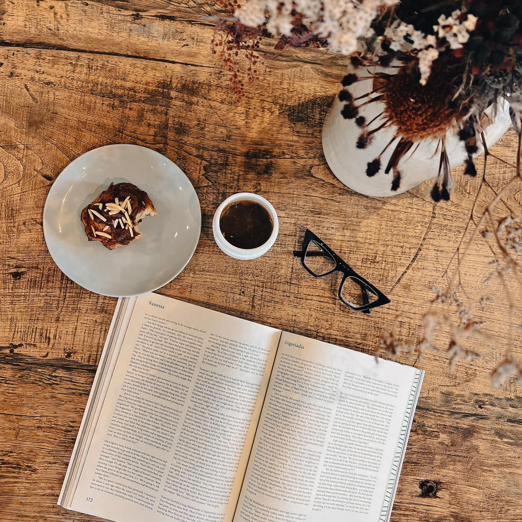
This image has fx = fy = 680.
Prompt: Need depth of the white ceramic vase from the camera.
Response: About 75.9 centimeters.

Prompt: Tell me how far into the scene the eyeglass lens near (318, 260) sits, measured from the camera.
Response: Somewhere near 92.6 centimeters.

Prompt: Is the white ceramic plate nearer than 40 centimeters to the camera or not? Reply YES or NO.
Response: NO.

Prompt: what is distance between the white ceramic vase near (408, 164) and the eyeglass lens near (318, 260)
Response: Close to 21.6 centimeters.

